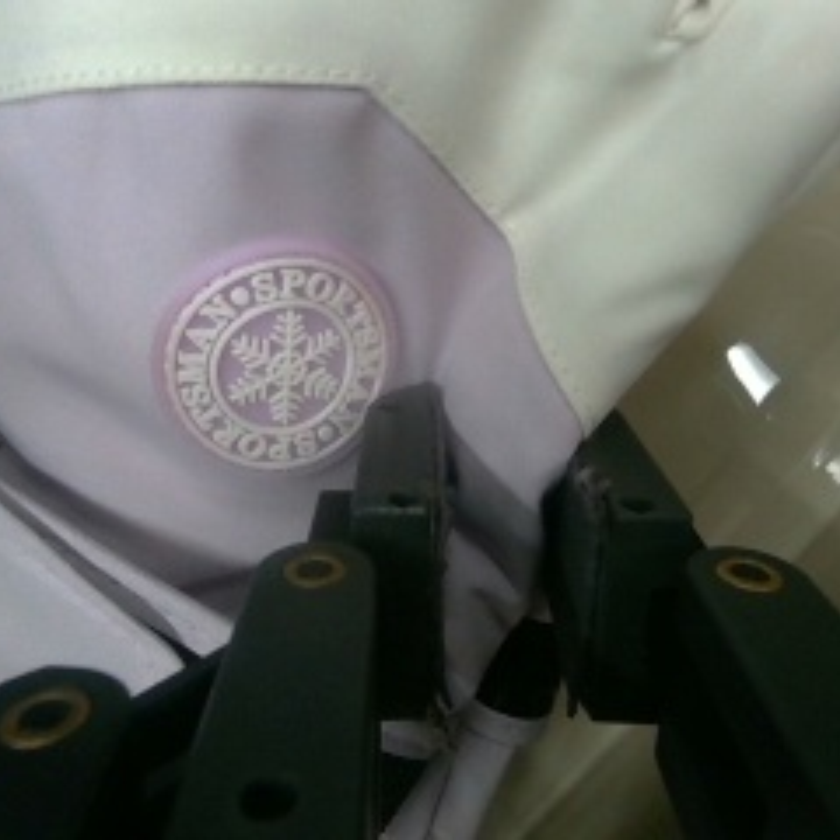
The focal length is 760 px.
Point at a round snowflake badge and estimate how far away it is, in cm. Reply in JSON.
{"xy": [274, 358], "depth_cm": 8.3}
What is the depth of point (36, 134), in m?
0.07
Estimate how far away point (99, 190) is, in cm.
7.6
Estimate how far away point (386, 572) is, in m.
0.07
